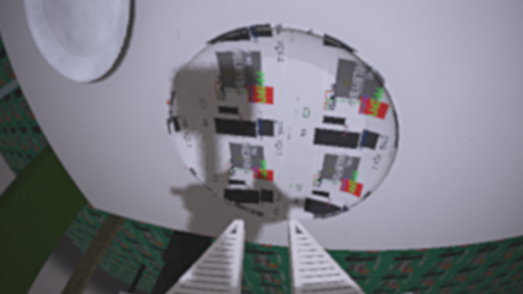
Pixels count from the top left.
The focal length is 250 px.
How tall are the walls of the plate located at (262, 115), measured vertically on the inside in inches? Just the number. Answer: 0.5
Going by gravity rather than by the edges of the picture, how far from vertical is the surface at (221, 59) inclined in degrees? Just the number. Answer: 71
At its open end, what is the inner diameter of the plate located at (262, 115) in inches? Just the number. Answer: 8.5
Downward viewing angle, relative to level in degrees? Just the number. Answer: 49
